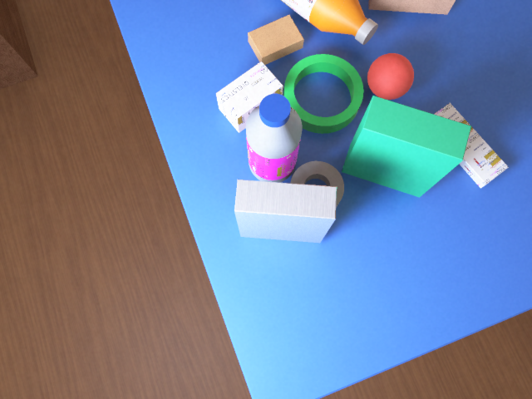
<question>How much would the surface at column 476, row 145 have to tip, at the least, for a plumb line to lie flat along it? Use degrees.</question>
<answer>~90 deg</answer>
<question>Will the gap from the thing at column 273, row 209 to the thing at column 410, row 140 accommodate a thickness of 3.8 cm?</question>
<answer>Yes</answer>
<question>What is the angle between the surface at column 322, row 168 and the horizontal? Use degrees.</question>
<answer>~0 deg</answer>
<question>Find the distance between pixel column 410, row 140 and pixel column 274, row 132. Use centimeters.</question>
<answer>~13.2 cm</answer>
